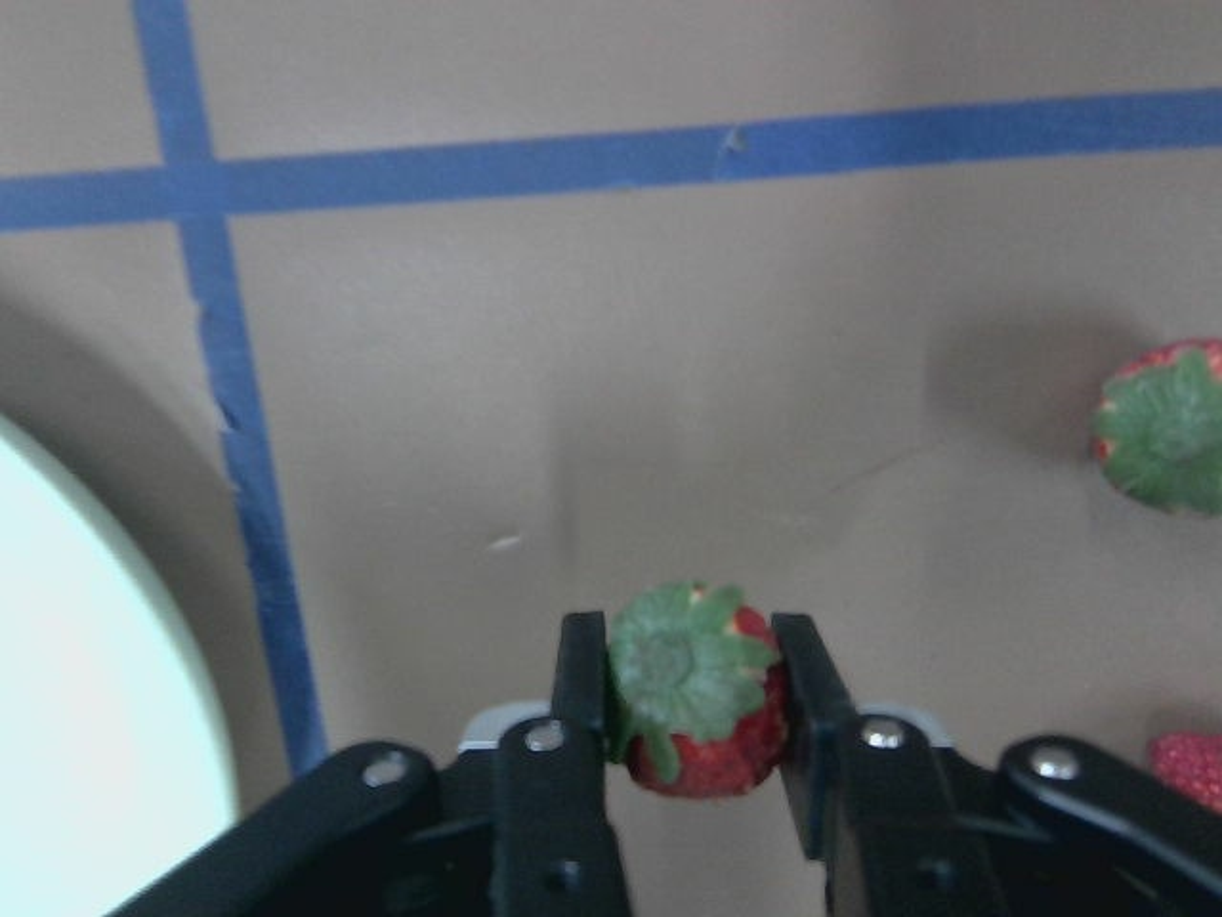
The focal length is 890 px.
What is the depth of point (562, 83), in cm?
16.1
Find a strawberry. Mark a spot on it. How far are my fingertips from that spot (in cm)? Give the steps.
Where the fingertips would meet: pixel (690, 672), depth ~ 15.9 cm
Strawberry: pixel (697, 686), depth ~ 13.5 cm
Forward = object depth - fingertip depth = 13.5 - 15.9 = -2.4 cm
Right of the fingertips ~ -0.1 cm
Down from the fingertips ~ -0.4 cm
Total distance = sqrt(forward**2 + right**2 + down**2) = sqrt((-2.4)**2 + (-0.1)**2 + (-0.4)**2) = 2.4 cm
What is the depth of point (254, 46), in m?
0.159
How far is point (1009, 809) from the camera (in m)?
0.104
